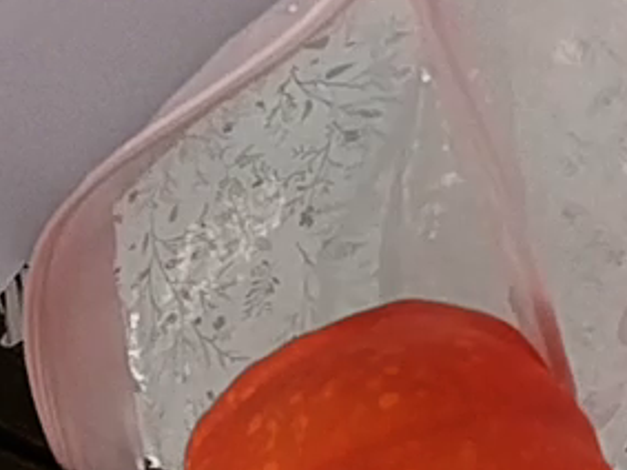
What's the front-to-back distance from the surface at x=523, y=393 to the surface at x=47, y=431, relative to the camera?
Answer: 4 centimetres.
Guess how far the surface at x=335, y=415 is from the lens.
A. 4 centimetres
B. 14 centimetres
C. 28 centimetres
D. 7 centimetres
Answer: D
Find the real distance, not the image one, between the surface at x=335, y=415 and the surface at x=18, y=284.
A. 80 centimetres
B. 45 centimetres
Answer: A
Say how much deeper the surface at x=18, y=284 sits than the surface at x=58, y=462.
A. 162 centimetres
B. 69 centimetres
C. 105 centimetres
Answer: B
